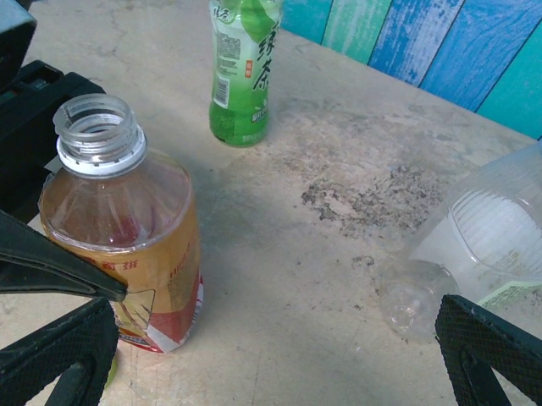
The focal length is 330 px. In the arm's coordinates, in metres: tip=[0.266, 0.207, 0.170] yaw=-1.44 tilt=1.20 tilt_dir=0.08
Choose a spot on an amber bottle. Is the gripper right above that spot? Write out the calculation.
Amber bottle: pixel (127, 228)
Going straight down, the gripper lands: below the image
Error right in the image ≈ -0.061 m
Error up in the image ≈ 0.043 m
Image right, in the arm's axes = (cos(yaw), sin(yaw)) = (cos(-1.44), sin(-1.44)) = (0.130, -0.991)
Image up, in the arm's axes = (-sin(yaw), cos(yaw)) = (0.991, 0.130)
Move = error right × image right + error up × image up = -0.061 × (0.130, -0.991) + 0.043 × (0.991, 0.130) = (0.035, 0.066) m
New position = tip + move = (0.266, 0.207) + (0.035, 0.066) = (0.301, 0.273) m
Distance to move = √(0.035² + 0.066²) = 0.075 m
Lined up (within 0.02 m)? 0.075 ≥ 0.02, so no
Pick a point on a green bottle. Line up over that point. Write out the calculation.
Green bottle: pixel (244, 68)
Going straight down, the gripper lands: below the image
Error right in the image ≈ -0.023 m
Error up in the image ≈ 0.260 m
Image right, in the arm's axes = (cos(yaw), sin(yaw)) = (cos(-1.44), sin(-1.44)) = (0.130, -0.991)
Image up, in the arm's axes = (-sin(yaw), cos(yaw)) = (0.991, 0.130)
Move = error right × image right + error up × image up = -0.023 × (0.130, -0.991) + 0.260 × (0.991, 0.130) = (0.255, 0.057) m
New position = tip + move = (0.266, 0.207) + (0.255, 0.057) = (0.521, 0.264) m
Distance to move = √(0.255² + 0.057²) = 0.261 m
Lined up to begin with (within 0.02 m)? 0.261 ≥ 0.02, so no
